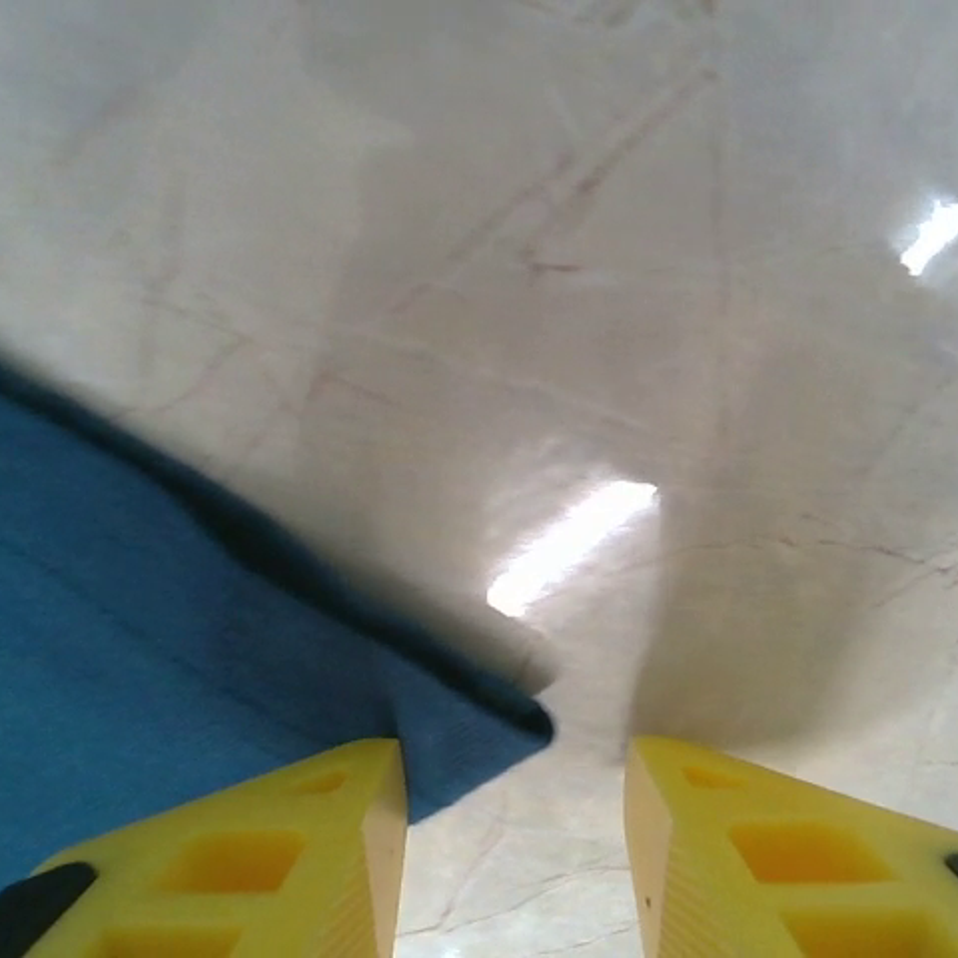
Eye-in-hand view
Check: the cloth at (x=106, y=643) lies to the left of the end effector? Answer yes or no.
yes
